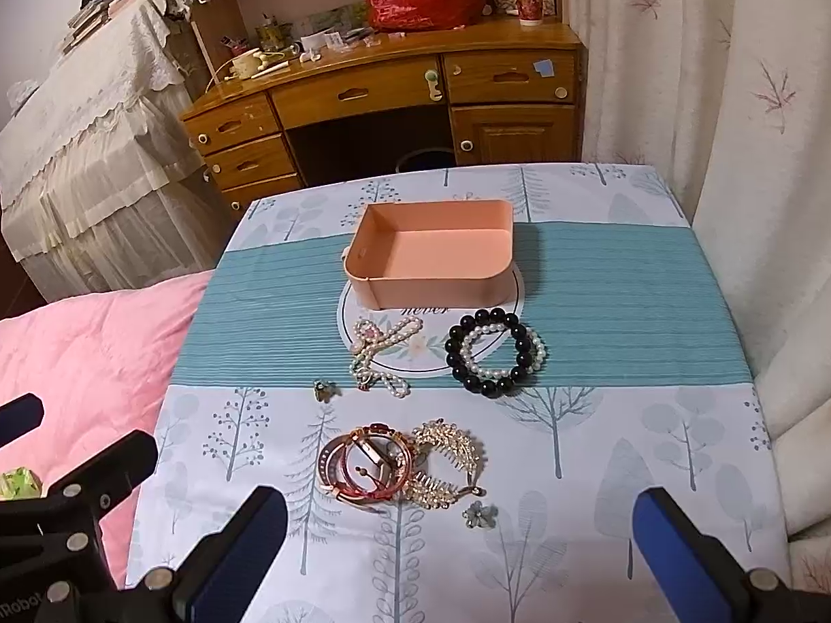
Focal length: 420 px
For grasp planning: is the width of the pink tray at 415,255 less than 9 cm? No.
To get the small flower charm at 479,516 to the pink tray at 415,255, which way does it have to go in the frame: down or up? up
Would you say the pink tray at 415,255 is closer to the viewer than the small flower charm, or farther from the viewer? farther
